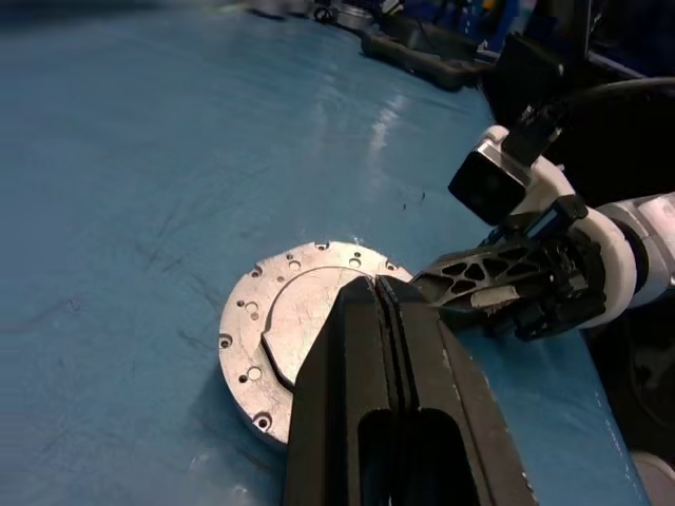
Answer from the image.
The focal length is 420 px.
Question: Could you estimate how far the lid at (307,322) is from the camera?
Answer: I'd estimate 6.7 inches.

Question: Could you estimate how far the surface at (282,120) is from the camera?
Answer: I'd estimate 16.9 inches.

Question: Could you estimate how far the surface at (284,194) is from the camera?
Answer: I'd estimate 12.5 inches.

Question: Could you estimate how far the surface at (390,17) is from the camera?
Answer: I'd estimate 30.8 inches.

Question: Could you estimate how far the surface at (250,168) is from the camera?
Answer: I'd estimate 13.3 inches.

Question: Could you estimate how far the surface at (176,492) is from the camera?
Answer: I'd estimate 5.7 inches.

